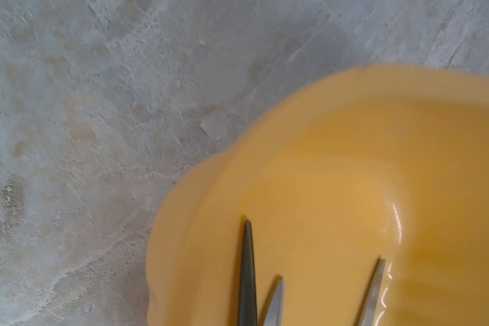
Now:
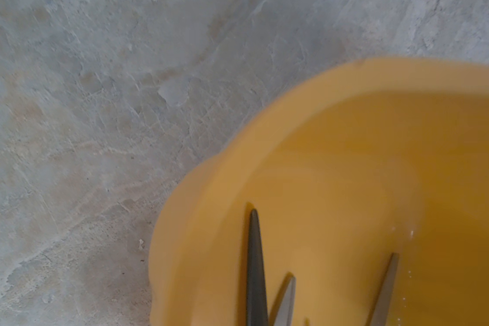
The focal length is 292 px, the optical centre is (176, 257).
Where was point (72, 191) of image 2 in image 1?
[118, 209]
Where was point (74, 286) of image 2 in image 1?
[113, 297]
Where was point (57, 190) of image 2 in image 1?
[104, 208]
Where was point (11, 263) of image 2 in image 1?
[58, 273]
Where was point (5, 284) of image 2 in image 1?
[50, 292]
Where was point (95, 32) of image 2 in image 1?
[148, 68]
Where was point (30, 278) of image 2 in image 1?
[74, 288]
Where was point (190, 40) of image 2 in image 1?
[231, 80]
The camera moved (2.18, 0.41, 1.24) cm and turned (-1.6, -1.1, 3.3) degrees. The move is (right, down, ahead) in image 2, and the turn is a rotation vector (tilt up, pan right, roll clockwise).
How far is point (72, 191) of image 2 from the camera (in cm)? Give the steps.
In image 1: (118, 209)
Lens distortion: small
Without the rotation = (118, 209) rotated by (1.6, 1.1, -3.3) degrees = (121, 204)
Shift in x = 121 - 72 = 49 px
Pixels from centre = 121 - 176 = -55 px
Depth = (focal length * move right - pixels from centre * move ahead) / shift = (292 * 2.18 - (-55) * 1.24) / 49 = (636.56 - (-68.2)) / 49 = 704.76 / 49 = 14.4 cm
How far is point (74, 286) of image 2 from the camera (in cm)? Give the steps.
In image 1: (113, 297)
Lens distortion: small
Without the rotation = (113, 297) rotated by (1.6, 1.1, -3.3) degrees = (121, 292)
Shift in x = 121 - 74 = 47 px
Pixels from centre = 121 - 176 = -55 px
Depth = (focal length * move right - pixels from centre * move ahead) / shift = (292 * 2.18 - (-55) * 1.24) / 47 = (636.56 - (-68.2)) / 47 = 704.76 / 47 = 15.0 cm
